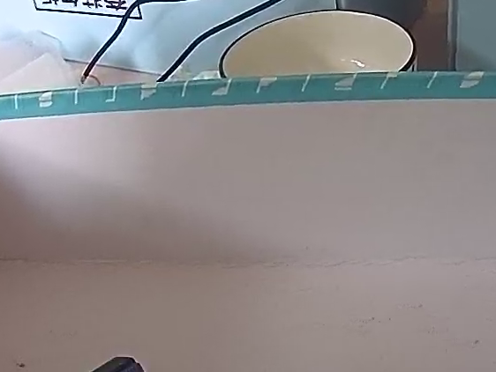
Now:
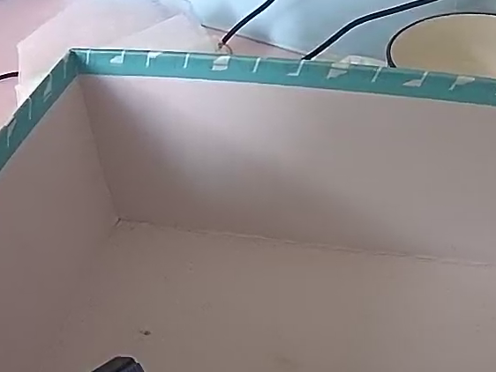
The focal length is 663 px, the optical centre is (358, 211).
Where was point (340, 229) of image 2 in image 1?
[191, 243]
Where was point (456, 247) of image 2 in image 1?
[305, 246]
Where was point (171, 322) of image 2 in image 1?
[43, 352]
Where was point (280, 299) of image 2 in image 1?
[141, 318]
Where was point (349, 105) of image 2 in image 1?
[168, 122]
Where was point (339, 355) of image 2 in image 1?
[197, 366]
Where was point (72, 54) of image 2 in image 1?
out of view
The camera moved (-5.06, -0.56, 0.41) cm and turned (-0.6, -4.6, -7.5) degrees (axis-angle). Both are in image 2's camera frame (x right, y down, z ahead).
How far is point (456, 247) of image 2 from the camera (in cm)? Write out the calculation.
Same point in image 1: (305, 246)
Lens distortion: small
With the camera's turn undone = (305, 246) rotated by (0.6, 4.6, 7.5) degrees = (355, 235)
Disparity in x = 355 - 456 = -101 px
Pixels from centre = 355 - 358 = -3 px
Depth = (focal length * move right - pixels from centre * move ahead) / disparity = (663 * (-5.06) - (-3) * 0.41) / (-101) = (-3354.78 - (-1.23)) / (-101) = -3353.55 / (-101) = 33.2 cm
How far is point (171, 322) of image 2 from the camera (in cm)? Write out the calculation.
Same point in image 1: (43, 352)
Lens distortion: too large to triangulate
Depth by eye: about 31.0 cm
